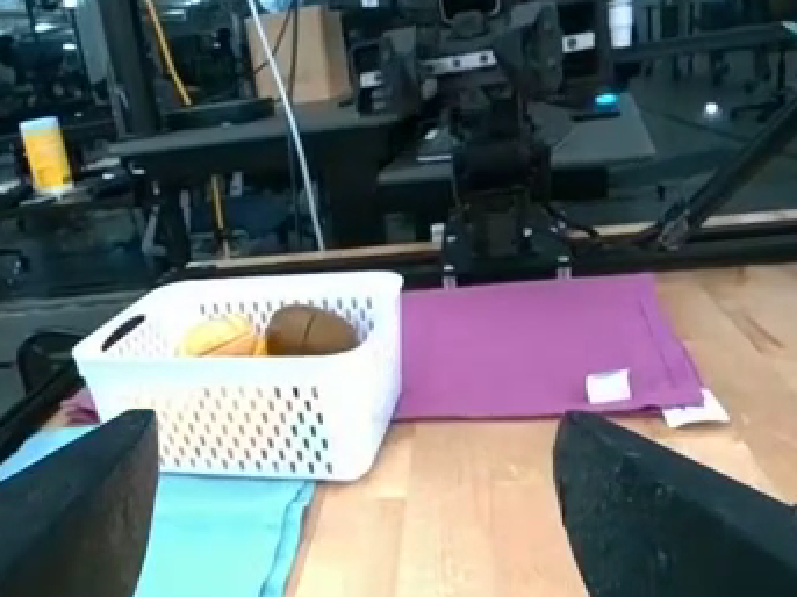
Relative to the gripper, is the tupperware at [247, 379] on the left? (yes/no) yes
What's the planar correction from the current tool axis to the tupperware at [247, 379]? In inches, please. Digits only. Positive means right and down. [-1, 5]
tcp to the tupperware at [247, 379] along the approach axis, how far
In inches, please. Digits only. 11
